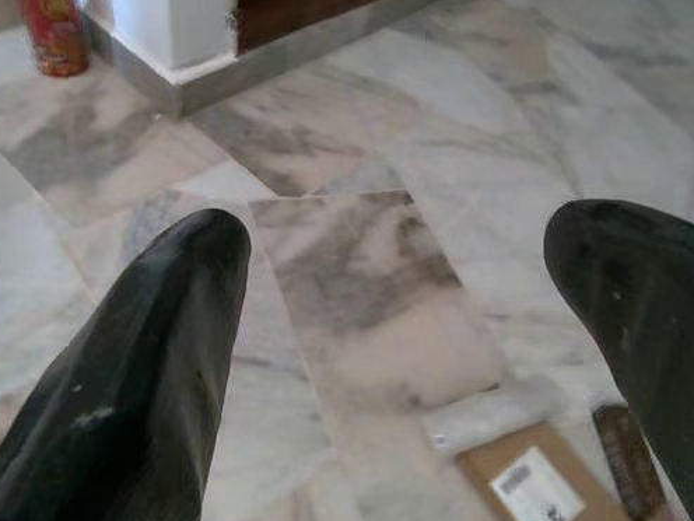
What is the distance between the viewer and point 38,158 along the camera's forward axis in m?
0.985

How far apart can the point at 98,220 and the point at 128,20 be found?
41.1 cm

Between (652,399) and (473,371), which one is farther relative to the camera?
(473,371)

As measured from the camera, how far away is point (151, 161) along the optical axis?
1.029 m

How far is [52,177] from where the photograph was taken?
3.170 ft

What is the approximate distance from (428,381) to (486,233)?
1.129 ft

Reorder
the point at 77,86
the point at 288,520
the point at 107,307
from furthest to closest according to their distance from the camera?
1. the point at 77,86
2. the point at 288,520
3. the point at 107,307

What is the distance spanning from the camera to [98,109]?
1.081 meters

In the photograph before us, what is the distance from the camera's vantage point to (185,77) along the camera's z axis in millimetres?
1048

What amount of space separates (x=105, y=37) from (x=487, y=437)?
1037mm

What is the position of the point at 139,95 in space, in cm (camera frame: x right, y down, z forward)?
(-42.5, -33.7, 112.6)

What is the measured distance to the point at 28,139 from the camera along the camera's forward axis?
1006 millimetres

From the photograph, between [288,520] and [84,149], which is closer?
[288,520]

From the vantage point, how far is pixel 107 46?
1.131 m

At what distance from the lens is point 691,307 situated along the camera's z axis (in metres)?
0.068

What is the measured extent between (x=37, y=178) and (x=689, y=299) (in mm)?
1072

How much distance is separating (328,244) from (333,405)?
0.291 metres

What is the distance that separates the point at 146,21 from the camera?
1.006m

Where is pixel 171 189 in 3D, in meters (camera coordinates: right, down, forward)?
(-0.314, -0.127, 0.998)

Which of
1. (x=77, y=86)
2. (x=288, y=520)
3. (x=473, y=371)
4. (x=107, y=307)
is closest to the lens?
(x=107, y=307)

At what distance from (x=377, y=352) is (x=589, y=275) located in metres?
0.813

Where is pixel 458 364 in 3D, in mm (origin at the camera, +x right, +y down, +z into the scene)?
(178, 165, 906)

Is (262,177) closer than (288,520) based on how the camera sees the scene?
No
